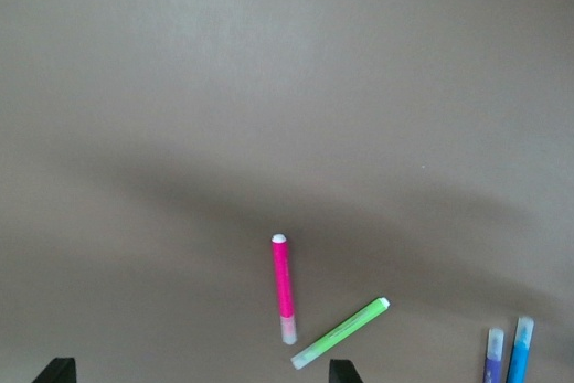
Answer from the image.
Please identify which of the green pen and the pink marker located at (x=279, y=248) is closest to the gripper fingertips.
=> the pink marker
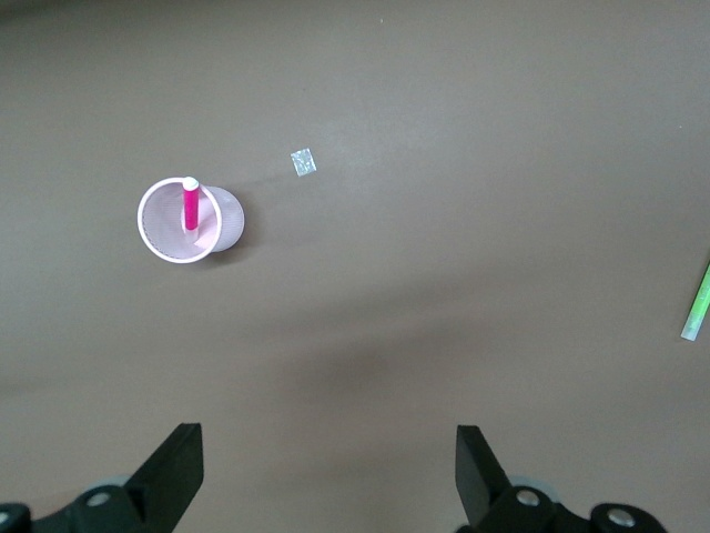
Please identify which of the pink marker and the small pale scrap located at (x=304, y=163) is closest to the gripper fingertips.
=> the pink marker
